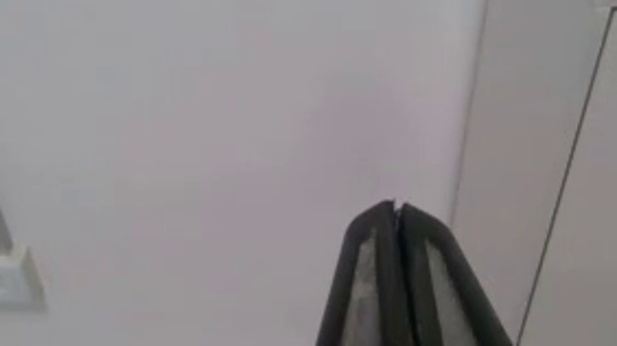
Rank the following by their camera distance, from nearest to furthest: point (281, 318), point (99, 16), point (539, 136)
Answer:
point (539, 136) < point (99, 16) < point (281, 318)

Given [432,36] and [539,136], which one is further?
[432,36]

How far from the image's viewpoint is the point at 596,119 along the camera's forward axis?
52.3 cm

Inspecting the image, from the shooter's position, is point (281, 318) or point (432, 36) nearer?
point (432, 36)

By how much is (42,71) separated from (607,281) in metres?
0.670

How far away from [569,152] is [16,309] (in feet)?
2.964

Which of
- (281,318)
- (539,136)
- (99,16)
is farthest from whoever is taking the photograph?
(281,318)

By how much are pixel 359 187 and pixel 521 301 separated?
351mm

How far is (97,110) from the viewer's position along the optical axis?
909 mm

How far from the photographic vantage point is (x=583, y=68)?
1.688ft

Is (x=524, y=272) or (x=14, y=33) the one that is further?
(x=14, y=33)

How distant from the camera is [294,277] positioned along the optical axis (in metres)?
1.072

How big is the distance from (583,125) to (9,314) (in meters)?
0.934

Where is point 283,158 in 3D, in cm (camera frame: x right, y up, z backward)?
(-3.2, 1.6, -94.5)

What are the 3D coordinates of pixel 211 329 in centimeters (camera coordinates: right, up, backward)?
(-15.7, -25.3, -114.2)

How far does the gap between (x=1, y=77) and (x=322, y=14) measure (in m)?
0.391

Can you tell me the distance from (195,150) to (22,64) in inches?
8.80

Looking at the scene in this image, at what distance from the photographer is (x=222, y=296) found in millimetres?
1097

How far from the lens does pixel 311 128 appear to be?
36.11 inches

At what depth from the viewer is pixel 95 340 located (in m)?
1.163

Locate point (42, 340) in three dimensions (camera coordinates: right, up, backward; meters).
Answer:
(-0.434, -0.275, -1.164)

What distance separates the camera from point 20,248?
1.039 m

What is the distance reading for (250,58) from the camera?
2.840ft
